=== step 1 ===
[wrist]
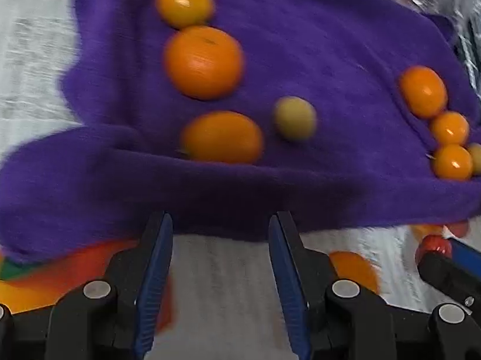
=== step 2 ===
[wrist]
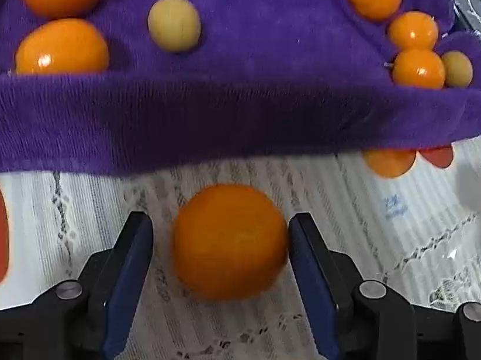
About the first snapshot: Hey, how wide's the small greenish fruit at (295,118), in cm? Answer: roughly 2.5 cm
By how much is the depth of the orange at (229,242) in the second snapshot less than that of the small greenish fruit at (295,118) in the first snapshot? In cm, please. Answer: 9.1 cm
